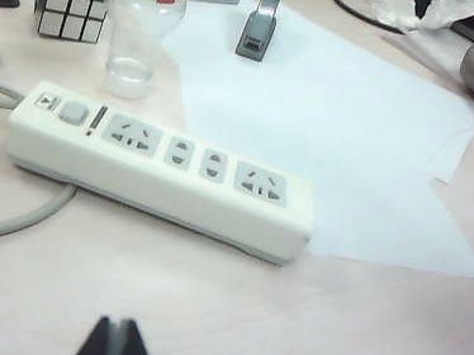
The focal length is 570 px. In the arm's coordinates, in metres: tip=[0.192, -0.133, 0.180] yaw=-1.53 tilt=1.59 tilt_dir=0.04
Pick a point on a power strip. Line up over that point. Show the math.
Power strip: at (160, 167)
Going straight down, the gripper lands: below the image
Gap right in the image ≈ 0.026 m
Gap up in the image ≈ 0.219 m
Image right, in the arm's axes = (cos(yaw), sin(yaw)) = (cos(-1.53), sin(-1.53)) = (0.041, -0.999)
Image up, in the arm's axes = (-sin(yaw), cos(yaw)) = (0.999, 0.041)
Move = gap right * image right + gap up * image up = 0.026 * (0.041, -0.999) + 0.219 * (0.999, 0.041) = (0.220, -0.017) m
Goal = tip + move = (0.192, -0.133) + (0.220, -0.017) = (0.412, -0.150) m
Distance to move = sqrt(0.220^2 + (-0.017)^2) = 0.221 m
Lined up already (within 0.02 m)? 0.221 >= 0.02, so no
